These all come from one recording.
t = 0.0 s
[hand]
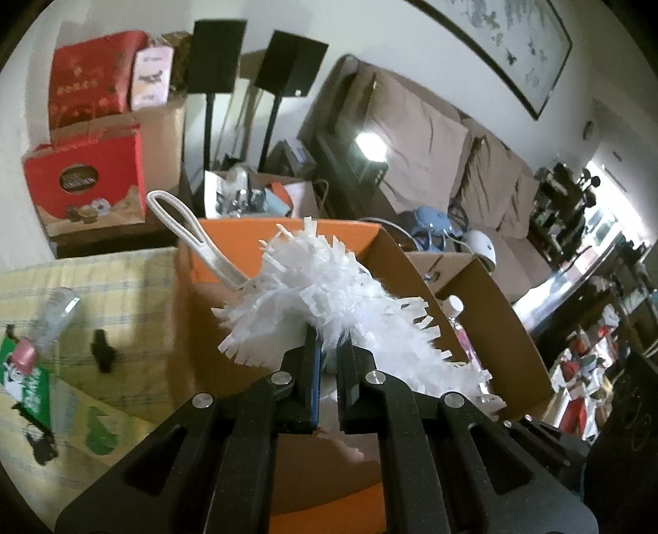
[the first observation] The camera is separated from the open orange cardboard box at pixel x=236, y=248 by 27.0 cm.
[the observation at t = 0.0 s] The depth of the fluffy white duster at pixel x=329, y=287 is 11.0 cm.
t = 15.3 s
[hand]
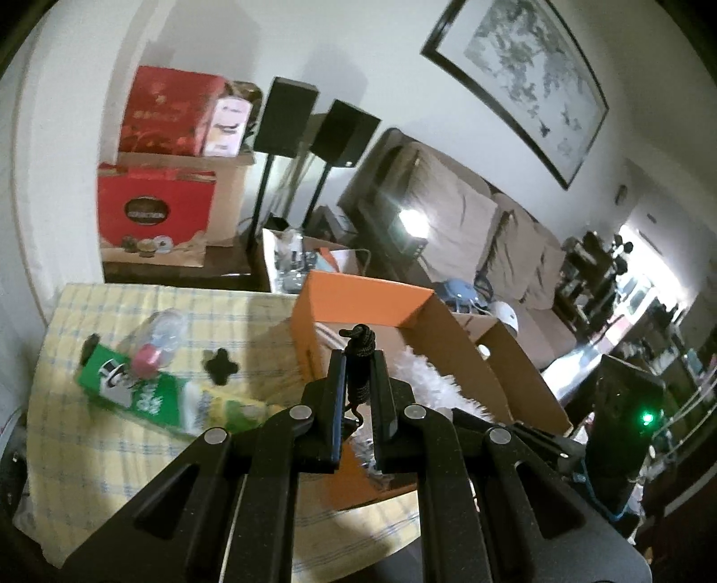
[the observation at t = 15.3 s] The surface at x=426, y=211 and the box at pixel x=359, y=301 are 70.4 cm apart.
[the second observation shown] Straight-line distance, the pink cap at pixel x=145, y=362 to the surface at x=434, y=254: 102.5 cm.
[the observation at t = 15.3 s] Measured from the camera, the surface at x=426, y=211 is 100.7 cm away.
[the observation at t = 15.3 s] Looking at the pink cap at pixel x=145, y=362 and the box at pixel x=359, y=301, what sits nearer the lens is the pink cap.
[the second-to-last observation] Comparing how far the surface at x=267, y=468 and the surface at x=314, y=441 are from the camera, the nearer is the surface at x=267, y=468.
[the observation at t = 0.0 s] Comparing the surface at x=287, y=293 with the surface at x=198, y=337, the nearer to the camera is the surface at x=287, y=293.
